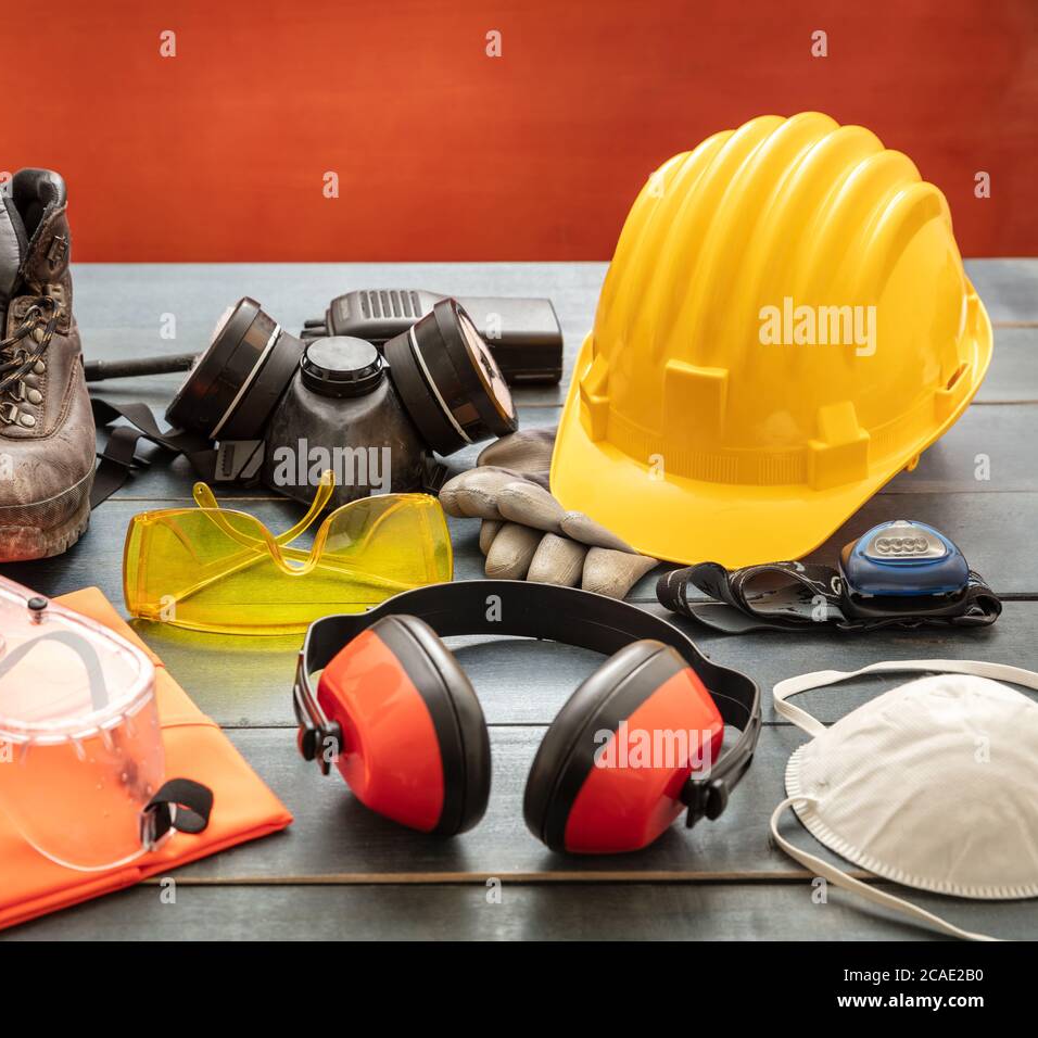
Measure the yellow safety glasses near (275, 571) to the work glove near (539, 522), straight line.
13.3 cm
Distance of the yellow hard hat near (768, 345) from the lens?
107.4 cm
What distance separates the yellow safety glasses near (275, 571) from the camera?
108.6 cm
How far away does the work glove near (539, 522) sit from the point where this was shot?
109.7 cm
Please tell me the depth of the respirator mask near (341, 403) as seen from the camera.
114.8 cm
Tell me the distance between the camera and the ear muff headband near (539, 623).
103.5 cm
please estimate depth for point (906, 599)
104.4 cm
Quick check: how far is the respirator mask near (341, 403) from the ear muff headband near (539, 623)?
18.2 cm
